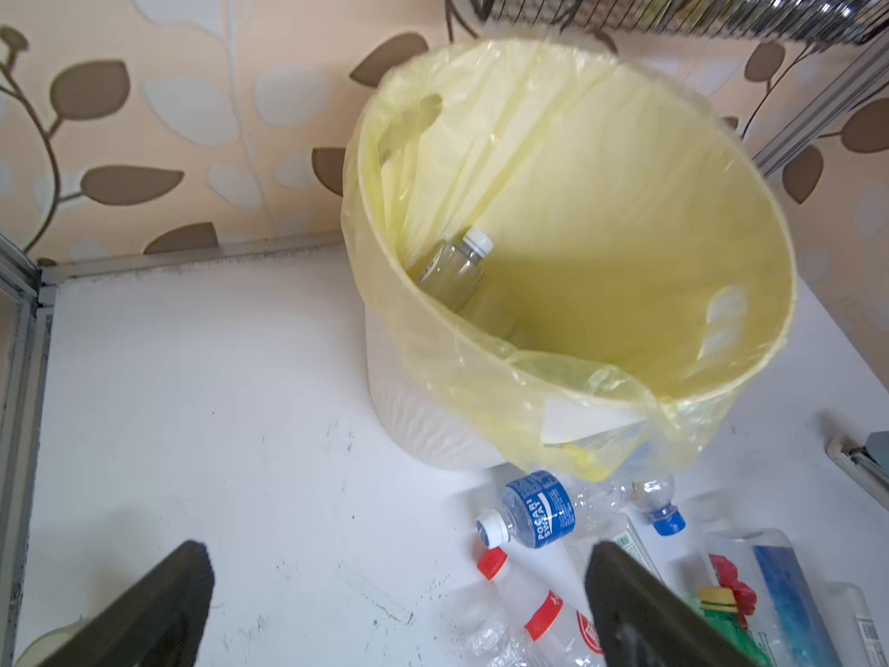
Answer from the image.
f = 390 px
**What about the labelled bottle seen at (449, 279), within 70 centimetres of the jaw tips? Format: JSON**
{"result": true}

